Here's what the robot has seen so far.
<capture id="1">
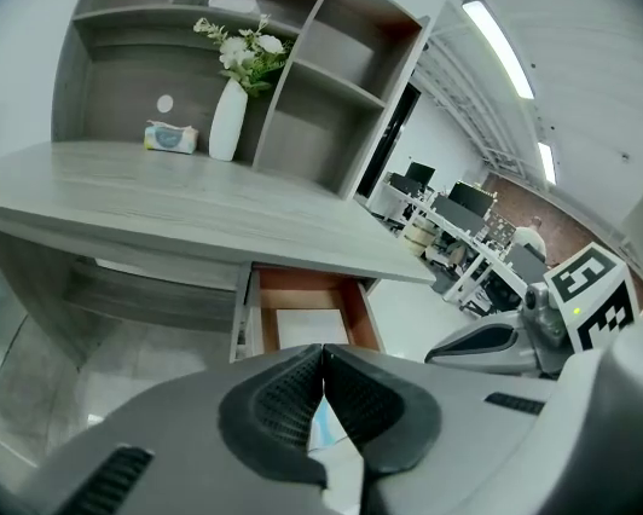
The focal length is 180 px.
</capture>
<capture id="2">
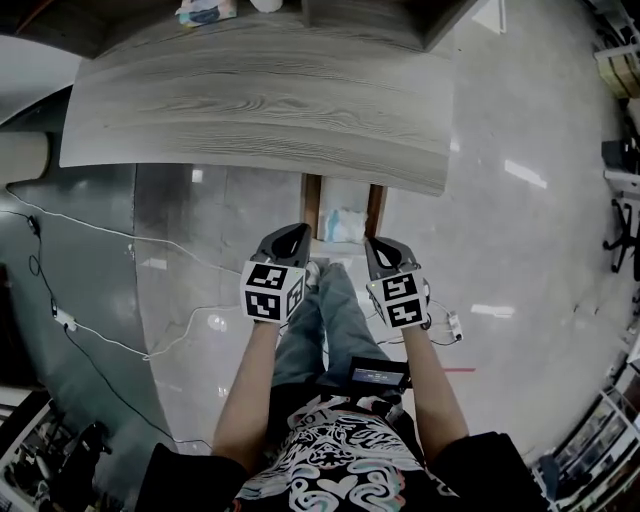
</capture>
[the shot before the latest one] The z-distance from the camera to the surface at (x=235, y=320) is 11 inches.
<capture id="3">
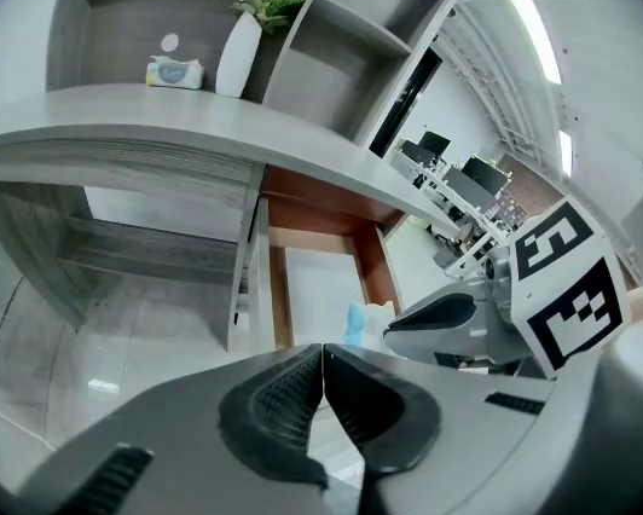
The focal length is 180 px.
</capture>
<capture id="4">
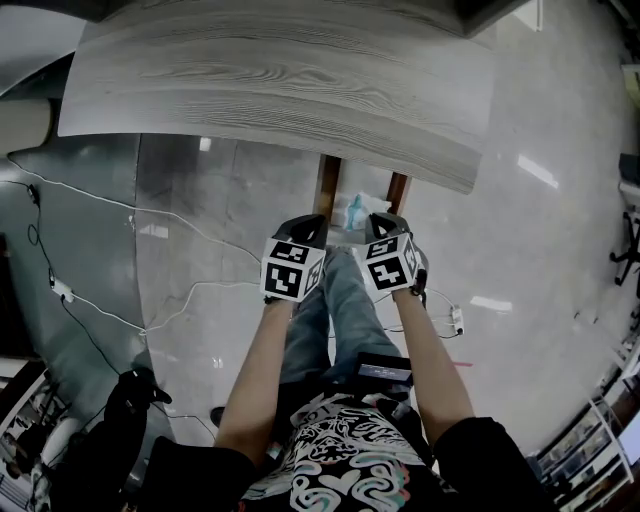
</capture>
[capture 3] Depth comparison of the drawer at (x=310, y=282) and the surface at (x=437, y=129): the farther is the surface at (x=437, y=129).
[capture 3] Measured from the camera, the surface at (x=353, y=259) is 11 inches away.
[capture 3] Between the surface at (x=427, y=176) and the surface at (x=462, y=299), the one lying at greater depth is the surface at (x=427, y=176).
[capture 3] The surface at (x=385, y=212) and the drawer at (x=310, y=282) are 6 inches apart.
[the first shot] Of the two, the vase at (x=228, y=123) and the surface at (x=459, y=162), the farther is the surface at (x=459, y=162).
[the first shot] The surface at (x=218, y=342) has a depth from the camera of 25 inches.
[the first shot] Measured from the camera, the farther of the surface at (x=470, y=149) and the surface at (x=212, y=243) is the surface at (x=470, y=149).
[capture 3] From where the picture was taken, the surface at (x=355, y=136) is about 17 inches away.
